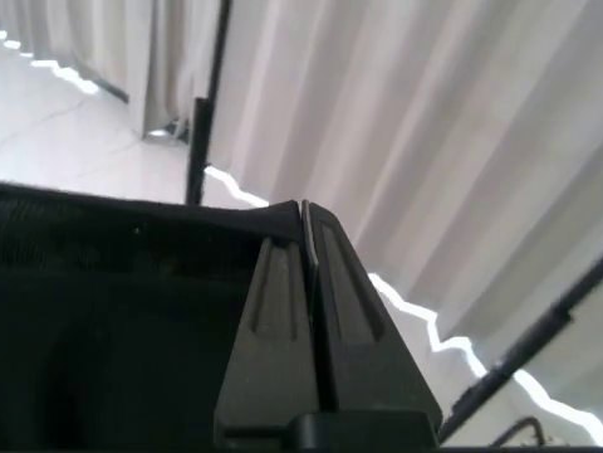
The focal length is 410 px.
How much extra depth does the point at (x=107, y=171) have over the point at (x=423, y=55) in feet? Number only.
1.6
Tell me the distance from the camera to the point at (x=106, y=32). Answer in feet. Number only.
6.5
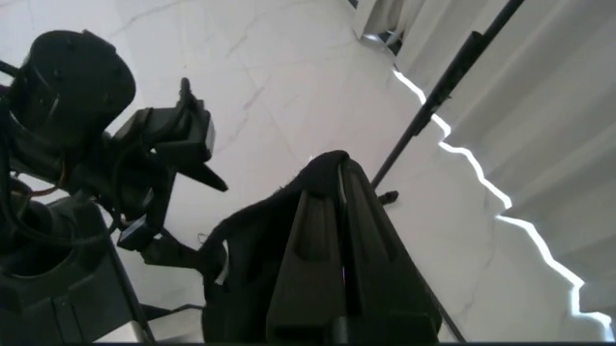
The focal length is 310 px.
Tell me the distance from the camera to the point at (x=286, y=118). Answer in feet. Number only.
4.5
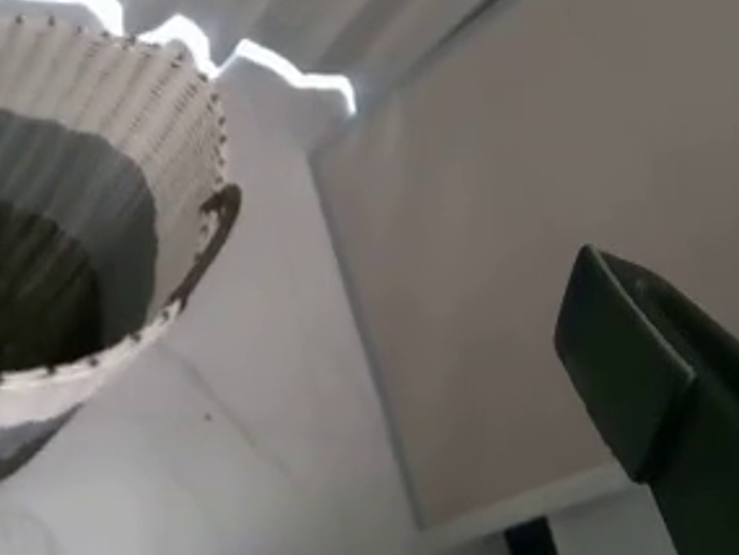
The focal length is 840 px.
Tell me the distance from the camera to the point at (x=278, y=289). Answer in feet. Number only.
4.9
